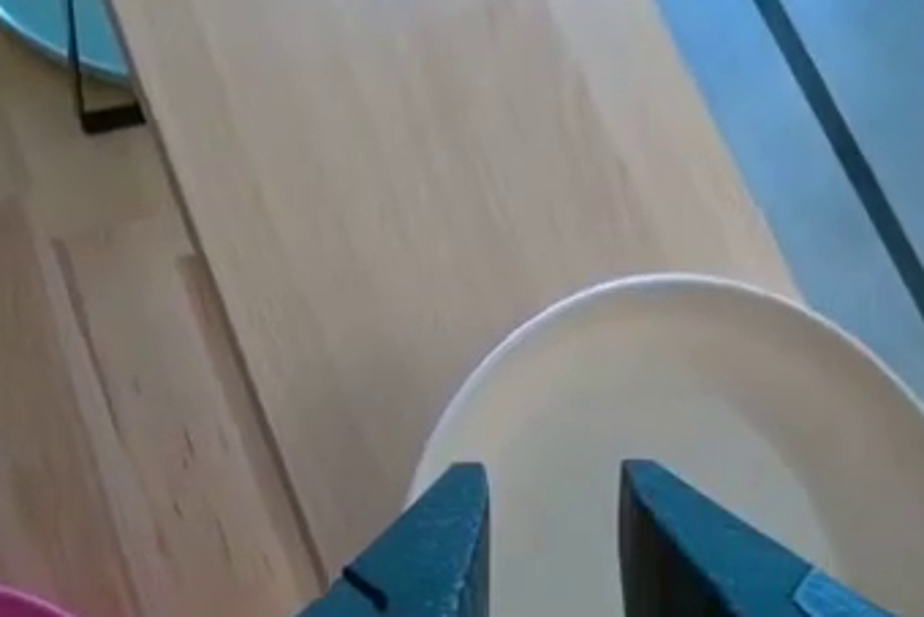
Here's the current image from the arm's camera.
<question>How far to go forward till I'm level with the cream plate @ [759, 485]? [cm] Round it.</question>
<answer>15 cm.</answer>
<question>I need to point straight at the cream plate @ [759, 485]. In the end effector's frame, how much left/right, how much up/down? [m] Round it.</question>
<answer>Right by 0.08 m, then down by 0.08 m.</answer>
